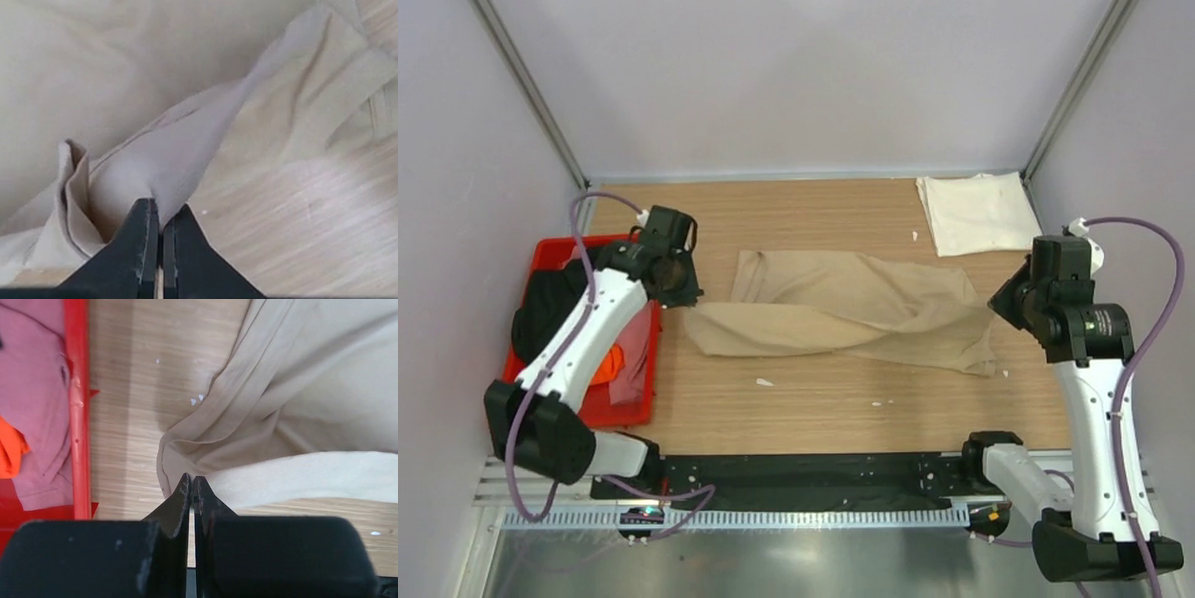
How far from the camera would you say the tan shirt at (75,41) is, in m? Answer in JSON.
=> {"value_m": 0.421}
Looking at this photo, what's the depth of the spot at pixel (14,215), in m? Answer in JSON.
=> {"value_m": 0.459}
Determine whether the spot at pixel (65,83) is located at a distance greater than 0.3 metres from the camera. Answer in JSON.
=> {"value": true}
